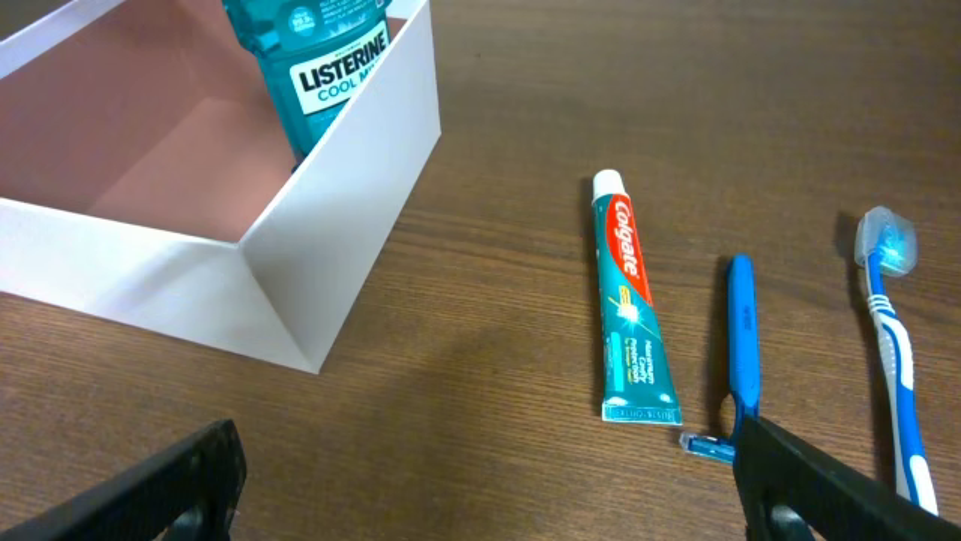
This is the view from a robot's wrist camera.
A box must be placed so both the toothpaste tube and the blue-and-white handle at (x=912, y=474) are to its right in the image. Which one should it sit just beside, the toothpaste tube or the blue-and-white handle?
The toothpaste tube
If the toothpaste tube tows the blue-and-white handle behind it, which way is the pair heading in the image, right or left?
Left
